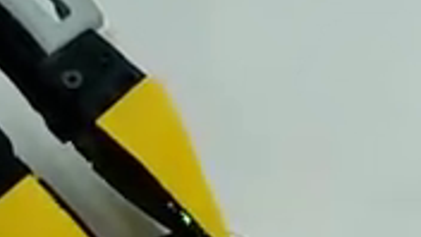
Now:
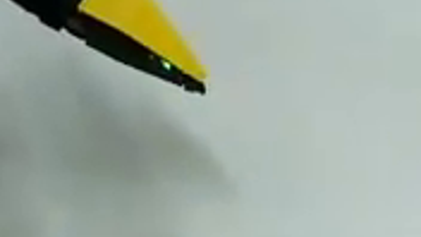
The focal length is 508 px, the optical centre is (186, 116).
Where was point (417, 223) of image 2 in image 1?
hidden
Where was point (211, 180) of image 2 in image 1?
out of view
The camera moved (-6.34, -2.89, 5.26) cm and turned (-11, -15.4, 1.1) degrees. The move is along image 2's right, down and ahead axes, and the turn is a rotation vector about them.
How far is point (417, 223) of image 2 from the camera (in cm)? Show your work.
Match in image 1: hidden, so can't triangulate
Estimated depth ≈ 13.7 cm
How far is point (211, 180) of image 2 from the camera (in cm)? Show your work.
Match in image 1: out of view, so can't triangulate
Estimated depth ≈ 18.1 cm
